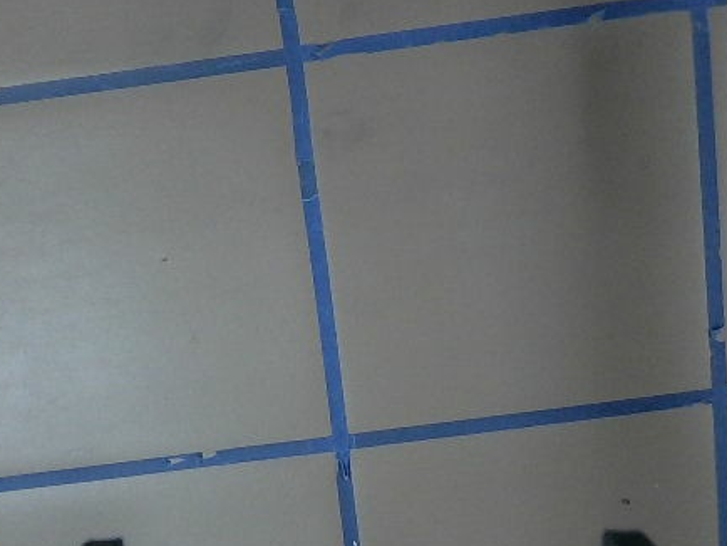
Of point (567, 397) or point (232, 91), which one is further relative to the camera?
point (567, 397)

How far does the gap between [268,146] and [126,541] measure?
0.882 ft

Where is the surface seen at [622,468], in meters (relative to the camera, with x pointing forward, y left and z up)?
(0.509, -0.163, -0.124)

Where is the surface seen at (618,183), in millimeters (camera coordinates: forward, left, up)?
(482, -153, 54)

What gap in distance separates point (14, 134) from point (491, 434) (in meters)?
0.35

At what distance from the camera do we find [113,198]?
0.46m

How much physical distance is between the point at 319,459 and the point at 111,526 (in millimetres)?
141

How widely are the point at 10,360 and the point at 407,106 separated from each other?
0.951 ft

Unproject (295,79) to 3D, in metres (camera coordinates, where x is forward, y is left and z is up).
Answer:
(0.459, 0.040, 0.114)

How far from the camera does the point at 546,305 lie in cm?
49.0

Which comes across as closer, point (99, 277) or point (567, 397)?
point (99, 277)

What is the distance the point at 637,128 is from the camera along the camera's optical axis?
18.83 inches

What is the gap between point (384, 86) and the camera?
46.4 centimetres

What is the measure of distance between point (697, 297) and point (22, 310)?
415mm

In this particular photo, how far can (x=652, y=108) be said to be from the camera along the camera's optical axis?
0.48 meters

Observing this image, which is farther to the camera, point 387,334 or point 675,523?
point 675,523

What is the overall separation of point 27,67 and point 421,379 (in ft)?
0.99

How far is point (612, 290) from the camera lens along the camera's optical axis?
492 mm

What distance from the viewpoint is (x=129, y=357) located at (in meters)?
0.47

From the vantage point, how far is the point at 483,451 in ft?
1.64

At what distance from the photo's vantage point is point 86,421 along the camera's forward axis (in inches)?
18.86
